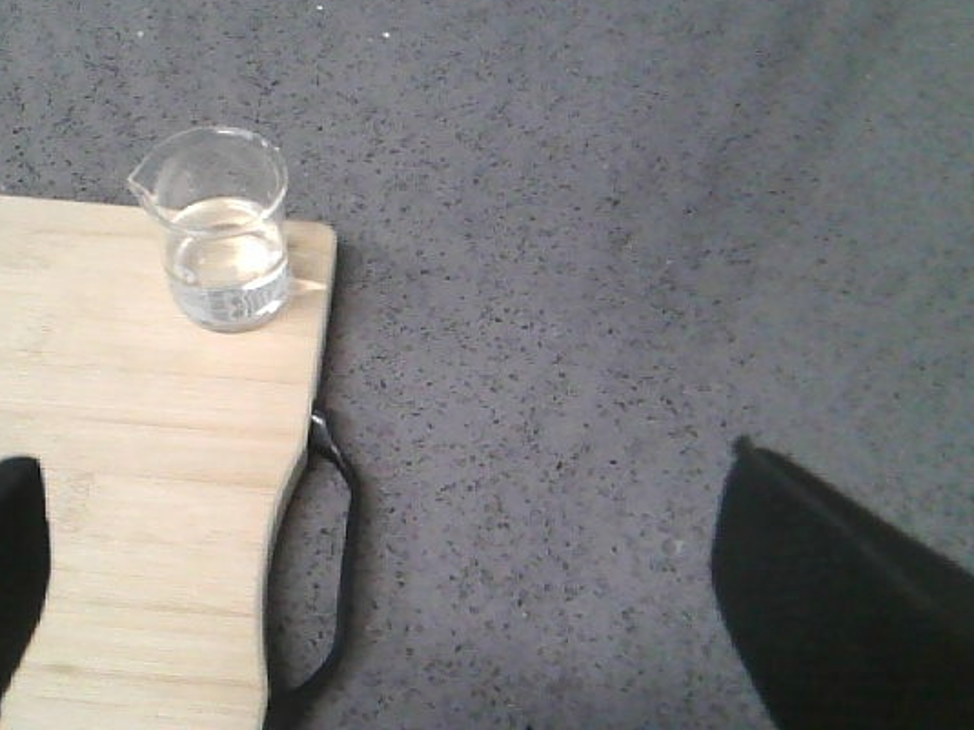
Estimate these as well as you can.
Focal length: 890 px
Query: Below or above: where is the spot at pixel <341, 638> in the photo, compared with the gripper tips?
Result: below
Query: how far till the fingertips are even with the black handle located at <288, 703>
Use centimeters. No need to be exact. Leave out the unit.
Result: 10
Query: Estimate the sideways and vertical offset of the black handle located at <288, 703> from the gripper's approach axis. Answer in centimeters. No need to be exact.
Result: left 3, down 13
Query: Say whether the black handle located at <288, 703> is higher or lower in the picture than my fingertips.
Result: lower
